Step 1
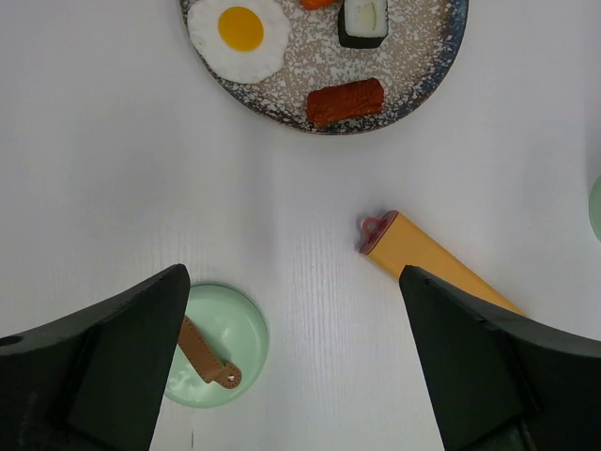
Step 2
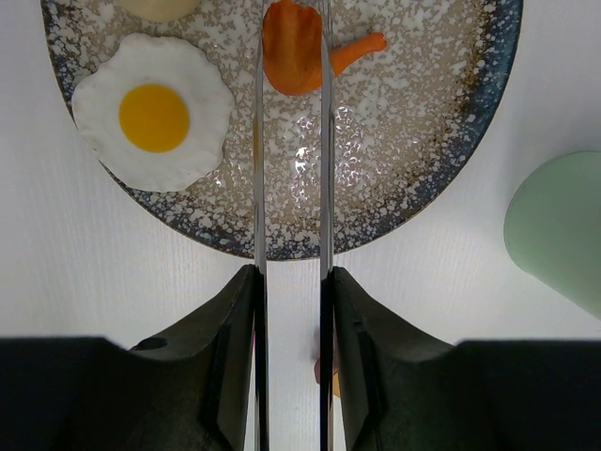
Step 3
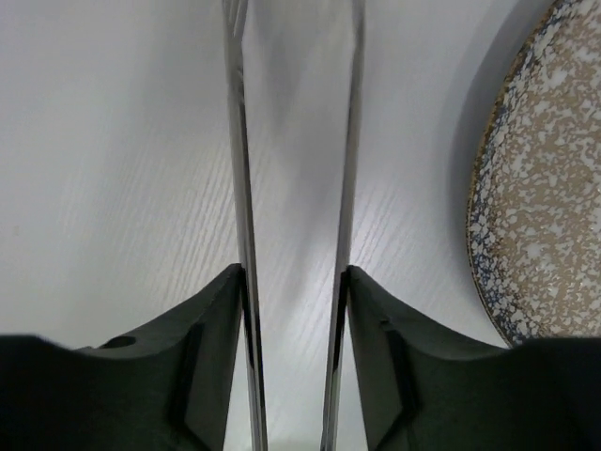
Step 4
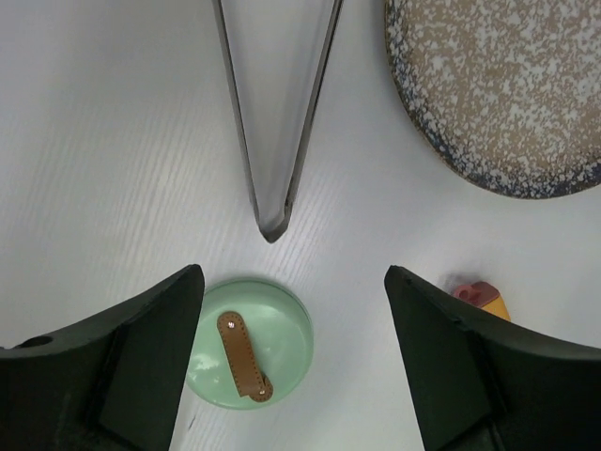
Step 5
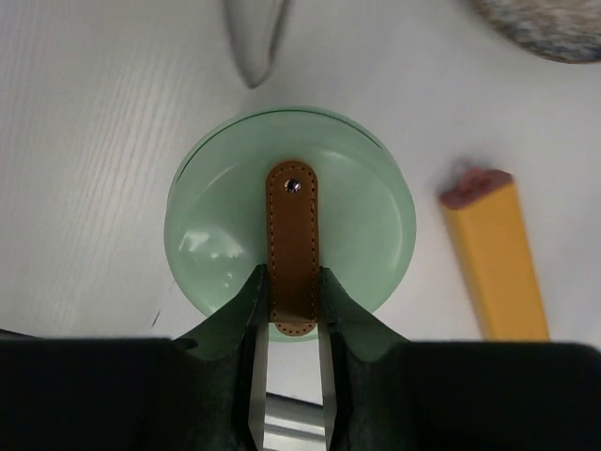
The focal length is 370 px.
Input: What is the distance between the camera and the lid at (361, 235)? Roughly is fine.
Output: approximately 157 mm
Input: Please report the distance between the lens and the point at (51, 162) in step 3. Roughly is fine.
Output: approximately 205 mm
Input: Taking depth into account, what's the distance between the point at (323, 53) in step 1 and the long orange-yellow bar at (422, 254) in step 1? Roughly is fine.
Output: approximately 209 mm
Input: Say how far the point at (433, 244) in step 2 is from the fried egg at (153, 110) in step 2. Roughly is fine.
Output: approximately 217 mm
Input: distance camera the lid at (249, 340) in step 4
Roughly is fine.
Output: approximately 266 mm
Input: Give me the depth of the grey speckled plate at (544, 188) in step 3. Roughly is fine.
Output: approximately 194 mm
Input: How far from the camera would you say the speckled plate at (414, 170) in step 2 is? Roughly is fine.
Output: approximately 250 mm
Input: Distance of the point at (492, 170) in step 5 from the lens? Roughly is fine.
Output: approximately 273 mm
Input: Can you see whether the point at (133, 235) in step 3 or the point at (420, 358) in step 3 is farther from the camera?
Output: the point at (133, 235) in step 3
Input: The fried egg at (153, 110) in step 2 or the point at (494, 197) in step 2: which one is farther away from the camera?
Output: the point at (494, 197) in step 2
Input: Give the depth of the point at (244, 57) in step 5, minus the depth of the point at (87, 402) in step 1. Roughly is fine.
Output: 137 mm
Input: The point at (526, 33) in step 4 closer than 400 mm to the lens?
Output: yes
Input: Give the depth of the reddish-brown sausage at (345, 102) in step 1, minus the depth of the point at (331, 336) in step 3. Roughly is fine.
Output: 94 mm
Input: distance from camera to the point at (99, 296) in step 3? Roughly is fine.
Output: approximately 225 mm
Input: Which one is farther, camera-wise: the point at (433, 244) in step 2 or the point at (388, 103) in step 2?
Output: the point at (433, 244) in step 2
